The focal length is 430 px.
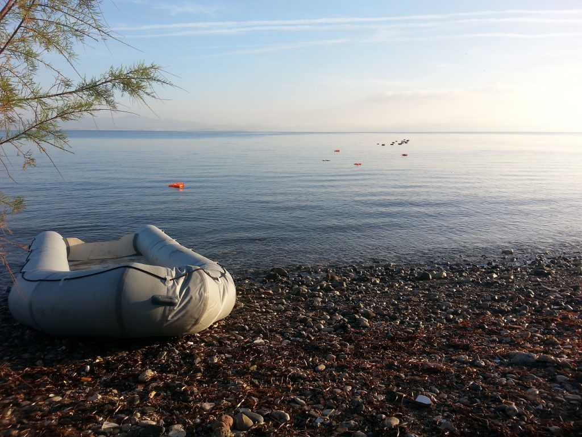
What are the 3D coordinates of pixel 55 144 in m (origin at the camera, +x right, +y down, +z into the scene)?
(-3.00, -0.95, 5.43)

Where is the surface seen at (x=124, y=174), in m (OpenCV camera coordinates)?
(-12.26, -3.24, 31.33)

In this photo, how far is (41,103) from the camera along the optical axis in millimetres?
4758

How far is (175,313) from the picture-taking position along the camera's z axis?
620cm

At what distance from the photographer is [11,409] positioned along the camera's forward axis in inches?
179

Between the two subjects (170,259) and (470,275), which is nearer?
(170,259)

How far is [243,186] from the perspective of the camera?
26.3m

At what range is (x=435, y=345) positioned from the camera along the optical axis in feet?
21.1

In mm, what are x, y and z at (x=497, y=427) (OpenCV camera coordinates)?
(2045, 2067, 4219)

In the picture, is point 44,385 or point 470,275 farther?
point 470,275

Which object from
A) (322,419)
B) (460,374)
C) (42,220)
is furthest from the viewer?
(42,220)

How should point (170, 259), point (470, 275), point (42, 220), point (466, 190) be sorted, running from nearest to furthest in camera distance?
point (170, 259) → point (470, 275) → point (42, 220) → point (466, 190)

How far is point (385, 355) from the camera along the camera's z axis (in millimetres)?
6094

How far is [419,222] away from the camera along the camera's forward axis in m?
17.3

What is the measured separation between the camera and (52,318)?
6129 mm

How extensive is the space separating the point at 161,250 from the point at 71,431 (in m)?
5.57

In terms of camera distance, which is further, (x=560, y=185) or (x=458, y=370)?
(x=560, y=185)

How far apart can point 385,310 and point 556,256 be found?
7989 millimetres

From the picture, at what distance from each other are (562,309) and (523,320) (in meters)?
1.25

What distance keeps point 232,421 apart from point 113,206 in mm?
17103

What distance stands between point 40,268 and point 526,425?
24.0 ft

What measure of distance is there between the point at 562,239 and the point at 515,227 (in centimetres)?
198

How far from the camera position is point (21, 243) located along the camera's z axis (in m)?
13.9
